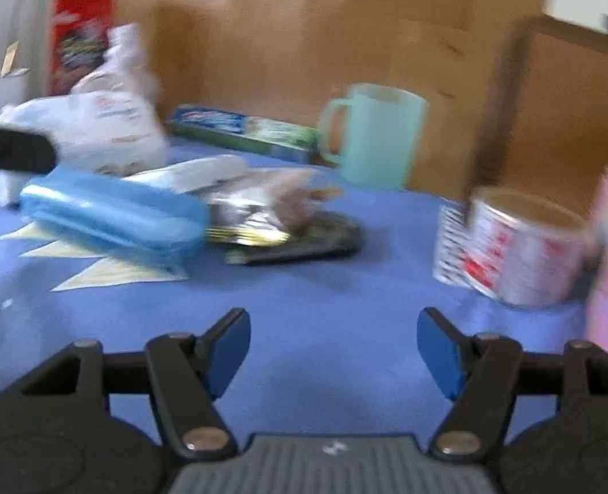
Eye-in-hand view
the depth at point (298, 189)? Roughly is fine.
about 0.27 m
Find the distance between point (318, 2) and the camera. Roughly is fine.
about 0.46 m
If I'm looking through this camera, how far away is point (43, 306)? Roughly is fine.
about 0.19 m
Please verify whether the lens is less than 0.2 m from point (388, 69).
no
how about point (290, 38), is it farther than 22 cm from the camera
yes
